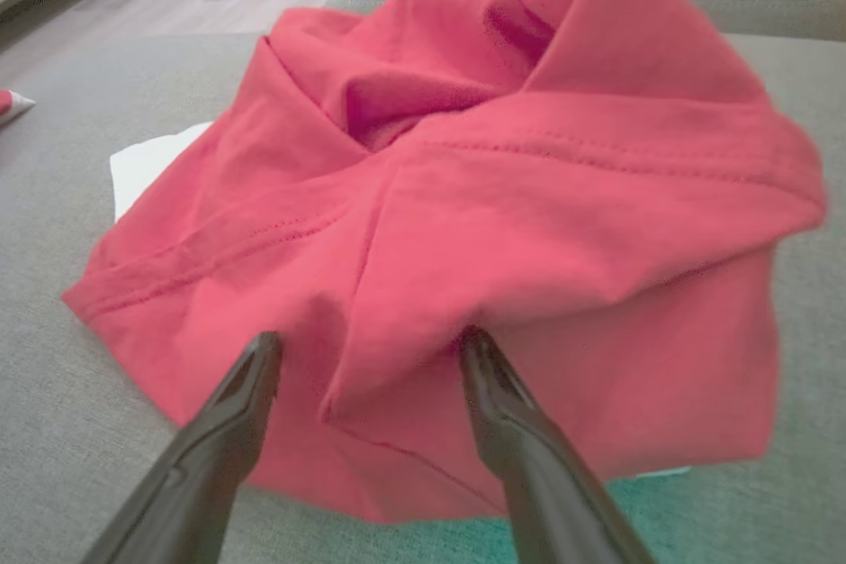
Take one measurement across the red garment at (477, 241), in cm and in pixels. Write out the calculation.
Real size ~ 22.6 cm
Edge pixels: (92, 328), (819, 166)
Apparent size = sqrt((819 - 92)**2 + (328 - 166)**2) = 745 px
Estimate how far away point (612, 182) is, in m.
0.091
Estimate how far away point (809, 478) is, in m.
0.117
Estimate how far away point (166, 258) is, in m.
0.175
